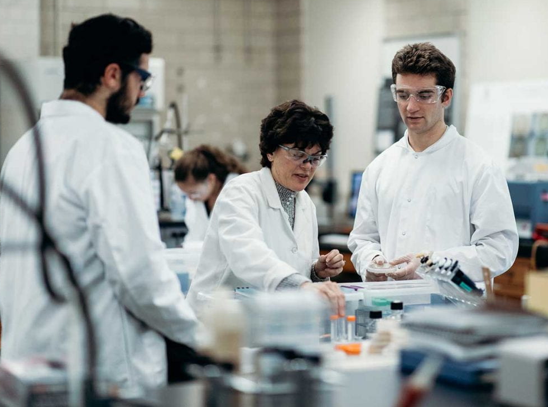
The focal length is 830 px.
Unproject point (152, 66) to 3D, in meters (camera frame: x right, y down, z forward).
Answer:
(-0.98, -1.11, 6.71)

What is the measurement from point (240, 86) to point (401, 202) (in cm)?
541

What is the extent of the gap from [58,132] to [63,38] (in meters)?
5.86

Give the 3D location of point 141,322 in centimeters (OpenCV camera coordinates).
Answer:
(-32, 29, 200)

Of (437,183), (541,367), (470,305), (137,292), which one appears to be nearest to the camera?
(541,367)

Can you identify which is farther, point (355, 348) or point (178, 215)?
point (178, 215)

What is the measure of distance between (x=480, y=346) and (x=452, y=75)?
5.06 feet

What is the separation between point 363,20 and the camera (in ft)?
24.1

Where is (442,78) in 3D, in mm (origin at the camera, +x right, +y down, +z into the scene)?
(581, -430, 2877)

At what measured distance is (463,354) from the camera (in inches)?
61.6

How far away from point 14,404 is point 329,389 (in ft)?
1.81

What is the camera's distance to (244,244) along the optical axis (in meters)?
2.45

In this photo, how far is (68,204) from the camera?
74.3 inches

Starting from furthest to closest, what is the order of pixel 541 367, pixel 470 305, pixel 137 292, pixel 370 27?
pixel 370 27 → pixel 470 305 → pixel 137 292 → pixel 541 367

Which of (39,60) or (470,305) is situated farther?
(39,60)

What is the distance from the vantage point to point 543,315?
1632 millimetres

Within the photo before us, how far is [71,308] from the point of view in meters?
1.50

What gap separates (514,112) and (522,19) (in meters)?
0.70

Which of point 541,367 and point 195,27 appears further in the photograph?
point 195,27

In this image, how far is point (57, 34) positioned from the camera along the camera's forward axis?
739cm

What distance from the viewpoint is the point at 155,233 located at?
6.35 feet

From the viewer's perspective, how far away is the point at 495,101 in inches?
240

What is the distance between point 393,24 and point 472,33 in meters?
0.85
